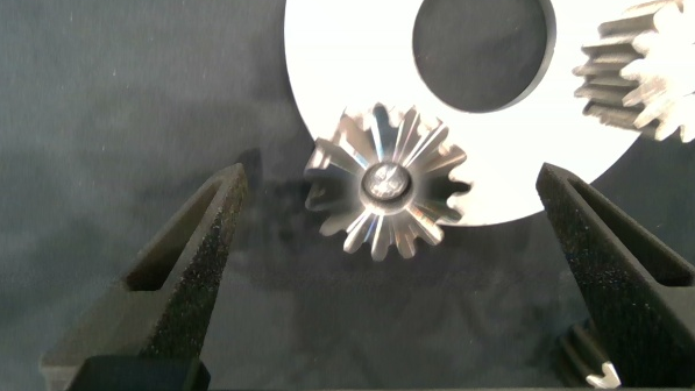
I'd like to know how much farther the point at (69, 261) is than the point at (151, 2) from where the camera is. Roughly 0.035 m
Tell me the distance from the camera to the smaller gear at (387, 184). Roughly 0.112 m
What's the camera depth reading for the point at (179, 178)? Roughly 0.156 m
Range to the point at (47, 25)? Roughly 0.140 m
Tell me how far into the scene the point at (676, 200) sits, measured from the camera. Roughly 0.151 m
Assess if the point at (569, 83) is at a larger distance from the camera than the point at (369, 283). No
